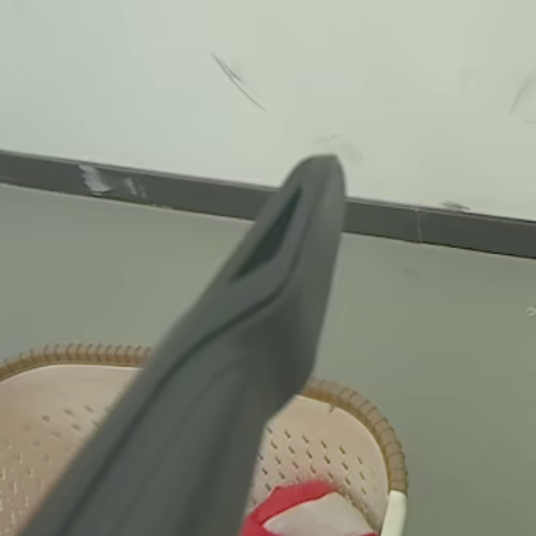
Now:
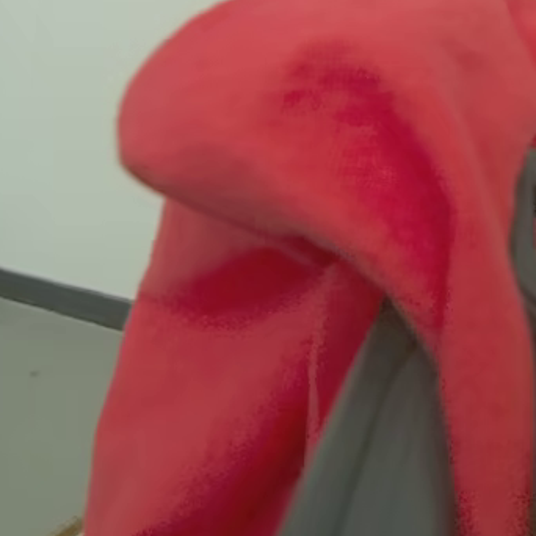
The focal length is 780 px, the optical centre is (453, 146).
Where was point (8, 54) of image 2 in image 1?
out of view
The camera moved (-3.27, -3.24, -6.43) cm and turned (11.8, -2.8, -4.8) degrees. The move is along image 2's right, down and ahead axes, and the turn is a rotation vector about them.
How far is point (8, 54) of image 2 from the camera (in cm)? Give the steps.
In image 1: out of view, so can't triangulate
Estimated depth ≈ 76.2 cm
